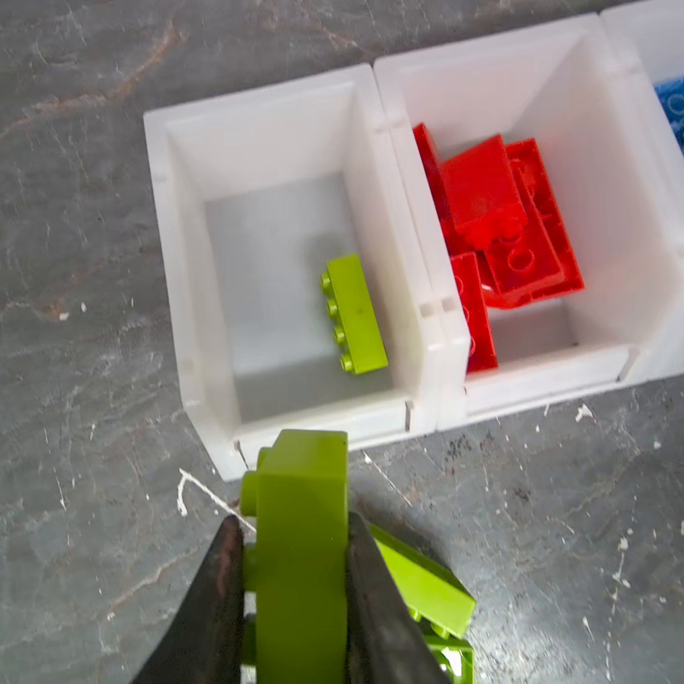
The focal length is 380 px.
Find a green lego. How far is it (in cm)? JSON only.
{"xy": [343, 286], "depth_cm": 22.4}
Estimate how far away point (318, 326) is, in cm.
25.2
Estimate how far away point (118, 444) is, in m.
0.245
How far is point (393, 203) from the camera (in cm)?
18.3
